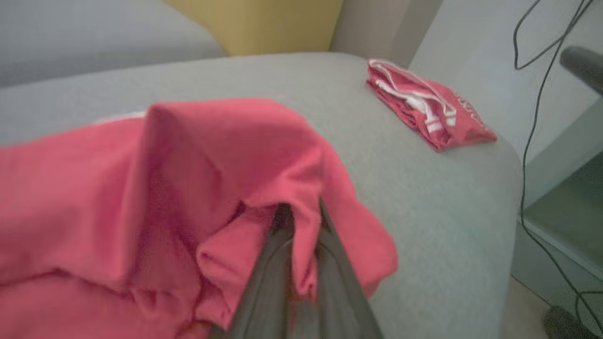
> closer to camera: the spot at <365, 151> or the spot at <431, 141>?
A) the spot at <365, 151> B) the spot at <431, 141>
A)
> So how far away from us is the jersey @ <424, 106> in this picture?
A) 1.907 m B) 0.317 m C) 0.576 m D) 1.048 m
B)
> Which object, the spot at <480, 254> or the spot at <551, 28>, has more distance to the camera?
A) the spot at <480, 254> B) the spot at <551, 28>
B)
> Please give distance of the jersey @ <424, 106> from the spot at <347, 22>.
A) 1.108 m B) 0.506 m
B)
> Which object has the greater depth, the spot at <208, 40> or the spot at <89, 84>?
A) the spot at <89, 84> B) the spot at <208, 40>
B)
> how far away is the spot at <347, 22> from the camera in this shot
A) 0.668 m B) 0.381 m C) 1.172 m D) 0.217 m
A)
